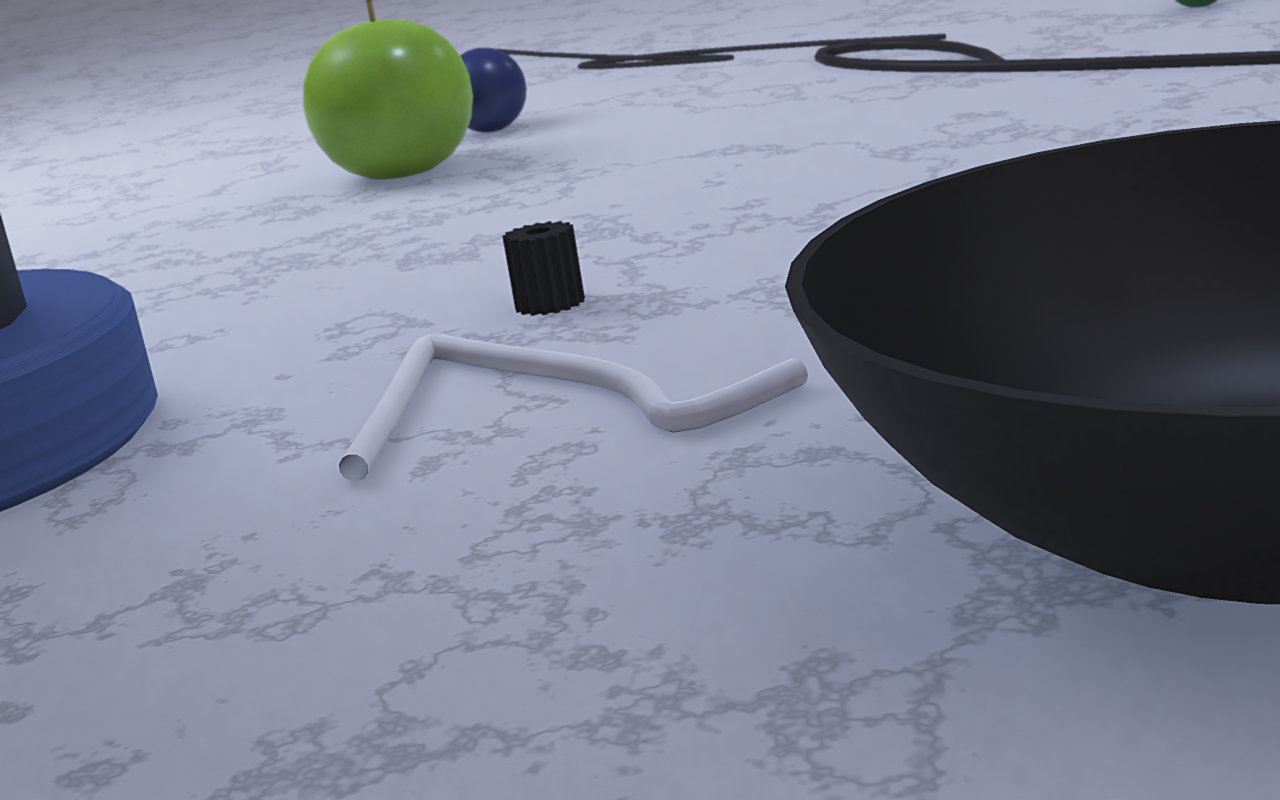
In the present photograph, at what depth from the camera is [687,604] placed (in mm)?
296

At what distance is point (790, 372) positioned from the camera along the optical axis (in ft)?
1.273

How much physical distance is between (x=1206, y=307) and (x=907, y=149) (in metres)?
0.279

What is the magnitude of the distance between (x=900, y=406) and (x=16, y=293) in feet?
0.890

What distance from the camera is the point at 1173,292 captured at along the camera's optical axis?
0.353 metres

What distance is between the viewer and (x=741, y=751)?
0.815 ft

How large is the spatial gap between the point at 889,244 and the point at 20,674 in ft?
0.622

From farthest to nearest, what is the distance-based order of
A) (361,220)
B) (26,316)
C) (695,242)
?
(361,220), (695,242), (26,316)

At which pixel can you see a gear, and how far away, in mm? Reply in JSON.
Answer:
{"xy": [544, 268], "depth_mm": 478}

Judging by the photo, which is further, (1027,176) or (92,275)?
(92,275)

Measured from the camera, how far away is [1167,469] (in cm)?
22.1

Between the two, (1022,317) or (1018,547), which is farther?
(1022,317)

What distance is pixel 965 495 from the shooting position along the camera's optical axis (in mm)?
261

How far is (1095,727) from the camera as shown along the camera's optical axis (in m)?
0.241

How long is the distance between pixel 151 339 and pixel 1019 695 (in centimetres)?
34.8

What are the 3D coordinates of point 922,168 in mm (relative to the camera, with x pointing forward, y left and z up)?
(587, -101, 83)

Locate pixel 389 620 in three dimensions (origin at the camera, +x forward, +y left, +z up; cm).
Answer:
(30.7, 4.7, -4.1)

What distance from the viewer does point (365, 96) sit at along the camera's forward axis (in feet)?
2.189
